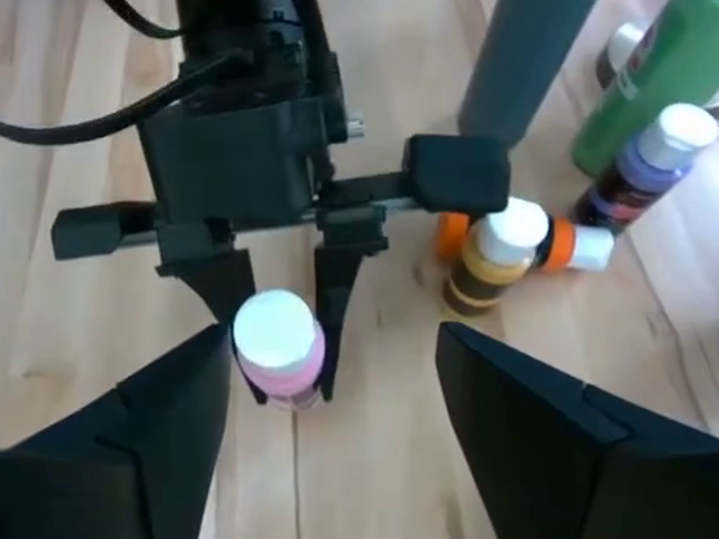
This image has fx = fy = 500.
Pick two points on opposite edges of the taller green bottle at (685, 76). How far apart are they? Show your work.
True size ≈ 4.9 cm
Endpoints: (646, 37), (708, 99)
Size in pixels = √((708 − 646)² + (99 − 37)²) = 88 px
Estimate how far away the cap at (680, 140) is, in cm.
24.0
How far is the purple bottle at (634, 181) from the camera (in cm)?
25.9
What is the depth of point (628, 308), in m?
0.308
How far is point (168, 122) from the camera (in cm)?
14.5
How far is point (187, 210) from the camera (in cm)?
15.5
